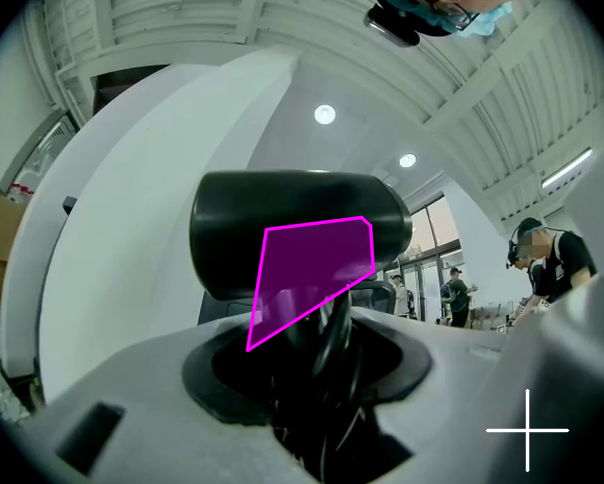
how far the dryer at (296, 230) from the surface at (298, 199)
16 mm
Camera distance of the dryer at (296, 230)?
76 mm
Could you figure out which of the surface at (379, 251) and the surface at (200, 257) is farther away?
The surface at (379, 251)
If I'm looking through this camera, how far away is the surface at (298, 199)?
78 mm
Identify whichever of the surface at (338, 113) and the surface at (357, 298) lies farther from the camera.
The surface at (338, 113)
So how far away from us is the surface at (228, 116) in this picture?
244 mm
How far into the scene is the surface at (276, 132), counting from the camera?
4065 mm
